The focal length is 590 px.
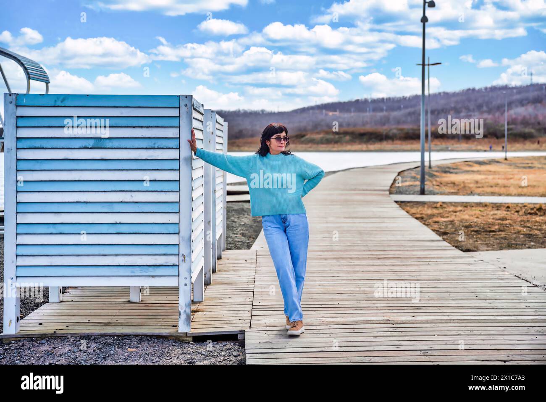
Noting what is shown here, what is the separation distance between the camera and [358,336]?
16.4ft

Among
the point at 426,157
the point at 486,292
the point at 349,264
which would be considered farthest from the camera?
the point at 426,157

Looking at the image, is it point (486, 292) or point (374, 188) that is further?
point (374, 188)

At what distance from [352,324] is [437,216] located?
11.6 meters

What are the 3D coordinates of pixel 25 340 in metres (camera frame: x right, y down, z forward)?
(-2.21, 1.24, 5.29)

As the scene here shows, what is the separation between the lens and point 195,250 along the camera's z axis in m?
5.62

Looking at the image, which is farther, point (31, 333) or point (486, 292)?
point (486, 292)

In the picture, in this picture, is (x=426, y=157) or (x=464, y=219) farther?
(x=426, y=157)

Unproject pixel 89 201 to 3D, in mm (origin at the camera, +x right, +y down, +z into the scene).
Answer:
(-1605, 0, 5168)

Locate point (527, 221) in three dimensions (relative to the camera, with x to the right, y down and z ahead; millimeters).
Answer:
(6504, 516, 15133)

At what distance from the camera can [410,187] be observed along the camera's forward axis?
25703 mm

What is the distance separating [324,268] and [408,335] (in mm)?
3004

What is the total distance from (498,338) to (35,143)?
4.27 metres

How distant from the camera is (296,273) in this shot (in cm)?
512

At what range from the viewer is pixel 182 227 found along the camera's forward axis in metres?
5.16

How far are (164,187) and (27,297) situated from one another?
354 centimetres

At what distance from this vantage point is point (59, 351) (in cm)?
494

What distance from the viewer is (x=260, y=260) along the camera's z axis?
8.73 metres

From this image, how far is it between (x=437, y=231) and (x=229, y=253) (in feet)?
20.1

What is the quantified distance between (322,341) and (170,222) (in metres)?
1.66

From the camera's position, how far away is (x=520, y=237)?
41.0 ft

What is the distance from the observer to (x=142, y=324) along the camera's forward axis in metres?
5.59
